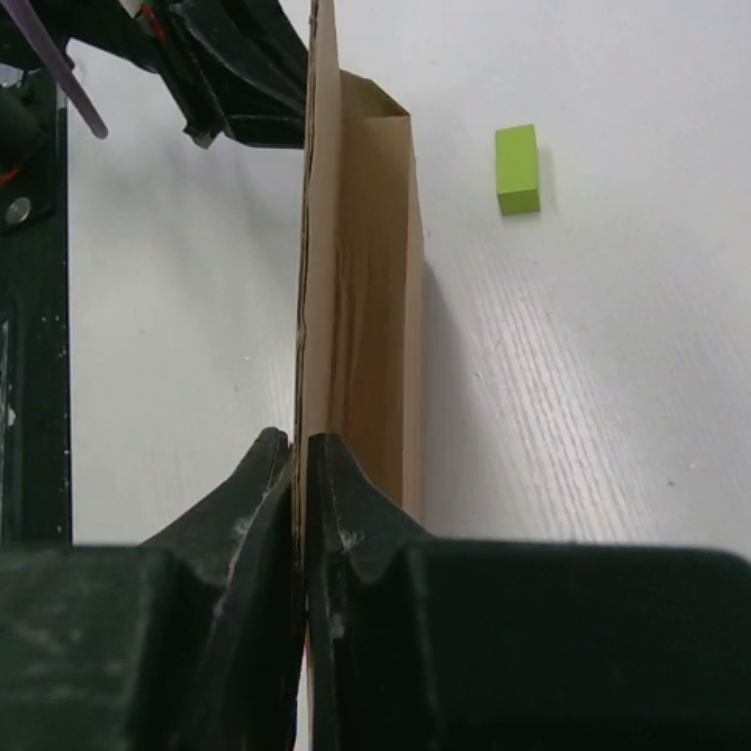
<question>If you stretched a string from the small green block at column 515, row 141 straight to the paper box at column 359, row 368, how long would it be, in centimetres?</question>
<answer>25.0 centimetres.</answer>
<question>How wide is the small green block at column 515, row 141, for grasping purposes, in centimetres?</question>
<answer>2.5 centimetres.</answer>
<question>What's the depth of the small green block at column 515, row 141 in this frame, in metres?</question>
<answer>0.388 metres.</answer>
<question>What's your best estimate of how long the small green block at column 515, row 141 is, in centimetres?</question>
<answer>5.4 centimetres.</answer>
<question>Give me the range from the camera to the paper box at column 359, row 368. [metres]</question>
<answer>0.217 metres.</answer>
